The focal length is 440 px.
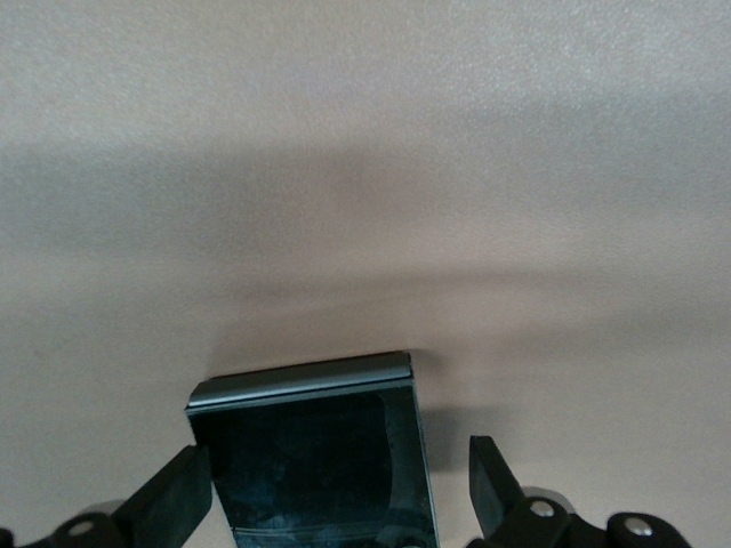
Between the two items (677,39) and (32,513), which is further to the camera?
(32,513)

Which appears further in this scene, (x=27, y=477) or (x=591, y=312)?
(x=27, y=477)

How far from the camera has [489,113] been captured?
12.0cm

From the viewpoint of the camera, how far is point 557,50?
11.5cm

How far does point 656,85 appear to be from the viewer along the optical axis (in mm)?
118

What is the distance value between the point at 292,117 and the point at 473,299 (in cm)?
7.6

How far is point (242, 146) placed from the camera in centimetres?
12.3

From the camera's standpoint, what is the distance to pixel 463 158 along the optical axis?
0.124m

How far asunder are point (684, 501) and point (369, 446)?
123mm

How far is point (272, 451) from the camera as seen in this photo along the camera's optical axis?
141 mm

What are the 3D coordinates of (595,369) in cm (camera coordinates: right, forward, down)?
(7.5, 14.6, 3.0)

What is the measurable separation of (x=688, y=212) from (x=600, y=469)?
0.309 ft

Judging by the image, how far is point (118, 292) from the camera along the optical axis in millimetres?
137

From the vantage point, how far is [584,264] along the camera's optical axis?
0.439 ft

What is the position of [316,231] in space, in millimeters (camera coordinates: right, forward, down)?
(-15, 131, -14)

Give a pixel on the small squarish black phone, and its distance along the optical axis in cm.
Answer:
(314,457), 14.2 cm

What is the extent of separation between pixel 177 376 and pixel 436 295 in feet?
0.294

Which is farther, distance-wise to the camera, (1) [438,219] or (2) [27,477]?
(2) [27,477]
